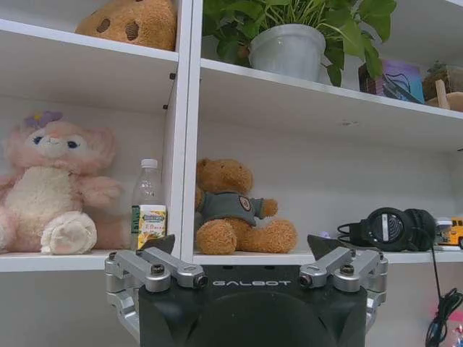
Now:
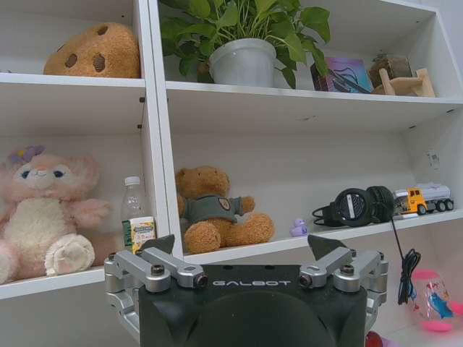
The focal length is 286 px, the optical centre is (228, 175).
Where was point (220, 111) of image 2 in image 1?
[254, 102]
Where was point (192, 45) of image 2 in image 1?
[234, 27]
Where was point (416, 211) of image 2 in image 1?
[456, 244]
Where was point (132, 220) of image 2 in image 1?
[142, 206]
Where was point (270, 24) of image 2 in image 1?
[325, 12]
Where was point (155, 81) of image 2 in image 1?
[189, 57]
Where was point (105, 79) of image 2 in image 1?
[135, 47]
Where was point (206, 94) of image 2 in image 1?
[243, 79]
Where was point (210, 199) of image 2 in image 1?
[230, 196]
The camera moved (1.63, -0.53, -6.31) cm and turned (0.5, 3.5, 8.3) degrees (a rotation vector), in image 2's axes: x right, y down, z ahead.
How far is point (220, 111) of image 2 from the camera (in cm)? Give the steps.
Same point in image 1: (254, 102)
Lens distortion: small
Corrected for the turn = (254, 102) rotated by (-0.5, -3.5, -8.3) degrees = (226, 103)
Shift in y = 103 - 111 = -8 px, too small to triangulate
Depth by eye ≈ 70.5 cm
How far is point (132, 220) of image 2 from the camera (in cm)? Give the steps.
Same point in image 1: (142, 206)
Lens distortion: small
Corrected for the turn = (142, 206) rotated by (-0.5, -3.5, -8.3) degrees = (128, 223)
Shift in x = 128 - 132 = -4 px, too small to triangulate
Depth by eye ≈ 51.9 cm
